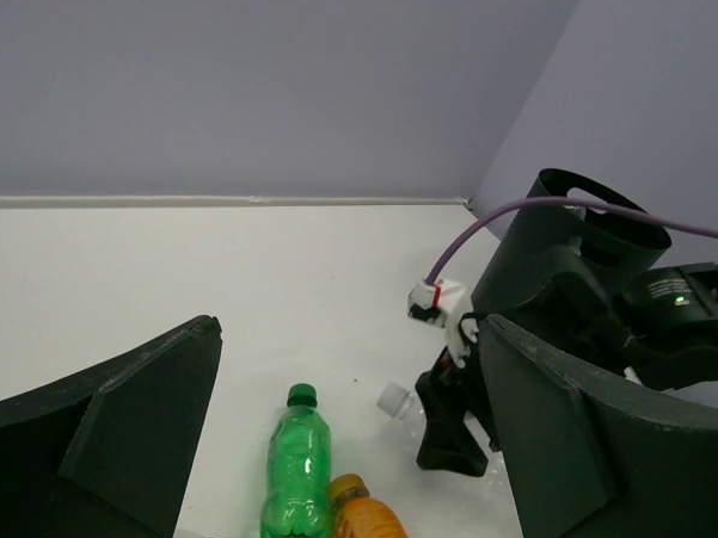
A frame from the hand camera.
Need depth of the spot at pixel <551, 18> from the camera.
88.4cm.
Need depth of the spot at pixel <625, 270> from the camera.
56.8cm.
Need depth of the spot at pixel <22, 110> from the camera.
59.2cm.
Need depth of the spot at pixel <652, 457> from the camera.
6.0cm.
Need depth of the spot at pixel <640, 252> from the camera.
55.2cm.
